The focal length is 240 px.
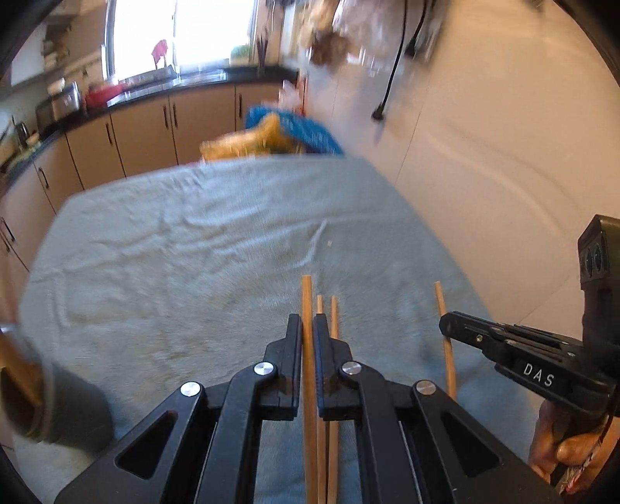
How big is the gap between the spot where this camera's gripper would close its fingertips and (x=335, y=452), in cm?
12.9

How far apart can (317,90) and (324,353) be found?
1095mm

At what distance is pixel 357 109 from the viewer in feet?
2.102

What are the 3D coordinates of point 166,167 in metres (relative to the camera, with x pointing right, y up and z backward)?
(-0.853, 0.556, -1.180)

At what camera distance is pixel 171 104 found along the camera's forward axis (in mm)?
908

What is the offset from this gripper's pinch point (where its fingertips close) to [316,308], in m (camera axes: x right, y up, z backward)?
(0.009, -0.016, -0.114)

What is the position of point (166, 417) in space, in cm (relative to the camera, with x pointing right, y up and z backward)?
(-4.3, -4.7, -5.0)

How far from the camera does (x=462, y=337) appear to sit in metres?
0.144

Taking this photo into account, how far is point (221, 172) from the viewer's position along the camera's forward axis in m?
0.396

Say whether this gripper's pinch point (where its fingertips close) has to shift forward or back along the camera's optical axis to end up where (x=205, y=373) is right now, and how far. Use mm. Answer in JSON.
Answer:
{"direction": "forward", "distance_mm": 52}

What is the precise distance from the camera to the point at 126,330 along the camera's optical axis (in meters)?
0.189

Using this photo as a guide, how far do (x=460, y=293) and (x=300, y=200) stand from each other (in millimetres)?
279

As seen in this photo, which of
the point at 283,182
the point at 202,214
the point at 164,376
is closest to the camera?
the point at 164,376

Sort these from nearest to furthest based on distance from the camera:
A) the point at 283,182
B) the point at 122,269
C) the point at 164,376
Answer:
the point at 164,376 < the point at 122,269 < the point at 283,182

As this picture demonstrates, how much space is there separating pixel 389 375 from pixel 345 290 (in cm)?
10.7

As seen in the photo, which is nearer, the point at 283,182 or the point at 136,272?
the point at 136,272

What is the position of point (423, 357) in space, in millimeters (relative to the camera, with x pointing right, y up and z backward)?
(124, -105, -219)

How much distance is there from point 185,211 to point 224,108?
3.543 ft

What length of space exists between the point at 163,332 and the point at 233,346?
75 mm

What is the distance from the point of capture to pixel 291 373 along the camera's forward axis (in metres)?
0.078

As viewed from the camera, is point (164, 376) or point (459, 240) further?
point (459, 240)

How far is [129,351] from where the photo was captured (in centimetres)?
17.6

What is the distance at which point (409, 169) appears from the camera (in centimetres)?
51.2

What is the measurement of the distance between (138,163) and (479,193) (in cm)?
158.4

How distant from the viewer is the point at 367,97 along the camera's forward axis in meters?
0.574

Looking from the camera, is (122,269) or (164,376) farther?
(122,269)

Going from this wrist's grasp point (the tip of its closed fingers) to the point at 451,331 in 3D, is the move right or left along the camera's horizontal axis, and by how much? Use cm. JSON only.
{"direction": "right", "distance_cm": 11.2}
